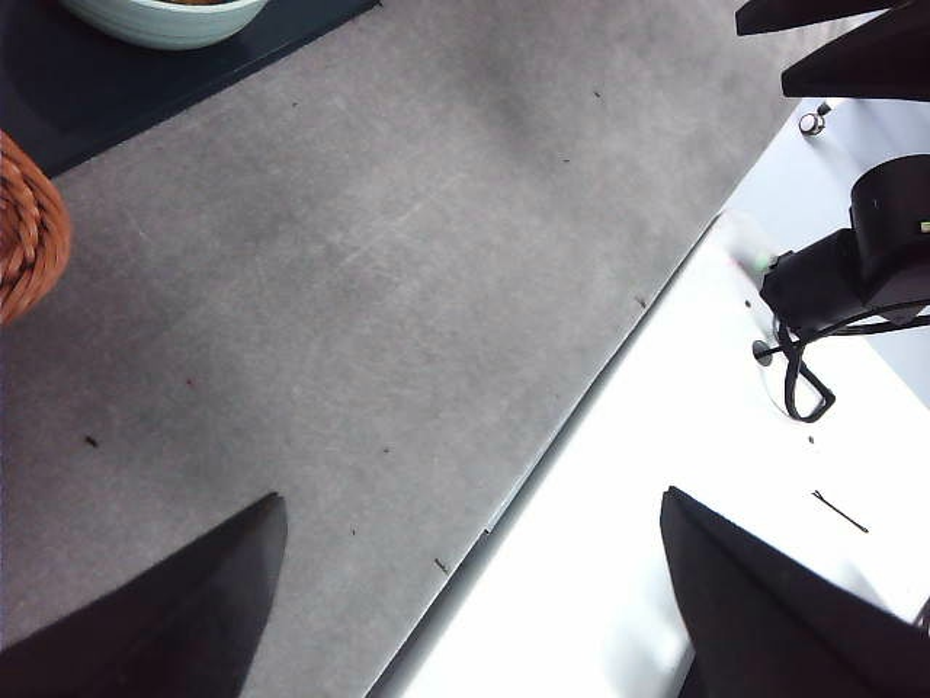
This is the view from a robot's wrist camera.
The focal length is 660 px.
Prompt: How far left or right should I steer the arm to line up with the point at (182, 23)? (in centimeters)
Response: left by 12.6 centimetres

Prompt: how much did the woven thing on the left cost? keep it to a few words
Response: can't tell from the photo

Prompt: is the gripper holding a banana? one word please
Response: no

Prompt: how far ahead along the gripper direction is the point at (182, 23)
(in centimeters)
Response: approximately 20.9 centimetres

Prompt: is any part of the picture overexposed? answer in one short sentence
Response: yes, the white area at the lower right looks blown out.

